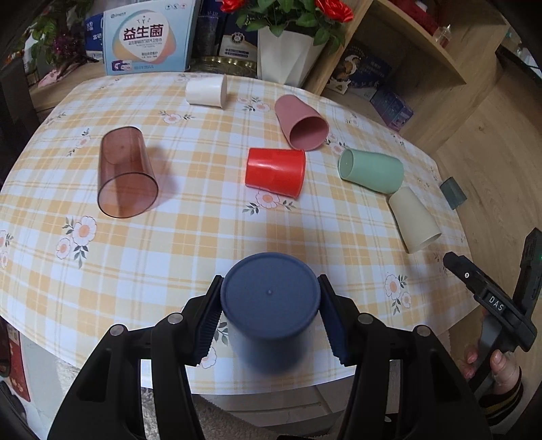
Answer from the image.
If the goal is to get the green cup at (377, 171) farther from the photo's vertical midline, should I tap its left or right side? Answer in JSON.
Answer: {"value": "left"}
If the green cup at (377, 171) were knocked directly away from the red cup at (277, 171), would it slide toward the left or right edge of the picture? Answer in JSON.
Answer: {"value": "right"}
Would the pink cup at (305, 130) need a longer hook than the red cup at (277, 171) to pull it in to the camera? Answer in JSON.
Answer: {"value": "yes"}
